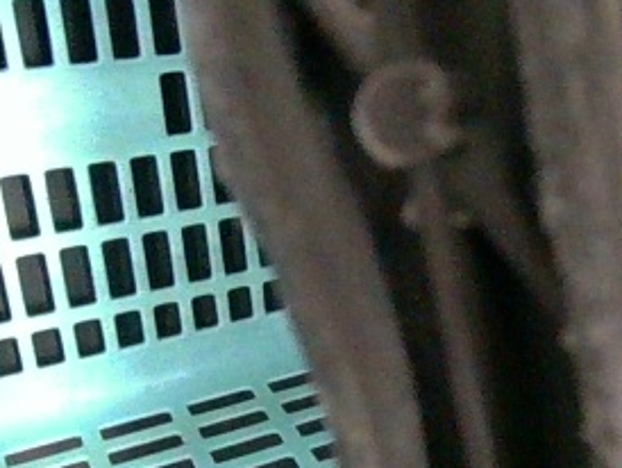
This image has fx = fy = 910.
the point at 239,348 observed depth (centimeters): 34.0
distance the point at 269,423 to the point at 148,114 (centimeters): 11.3
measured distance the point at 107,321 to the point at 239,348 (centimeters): 4.7
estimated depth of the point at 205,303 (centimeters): 33.6
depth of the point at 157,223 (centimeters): 32.2
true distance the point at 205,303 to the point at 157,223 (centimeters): 3.5
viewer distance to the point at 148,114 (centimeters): 31.4
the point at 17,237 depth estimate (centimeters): 30.8
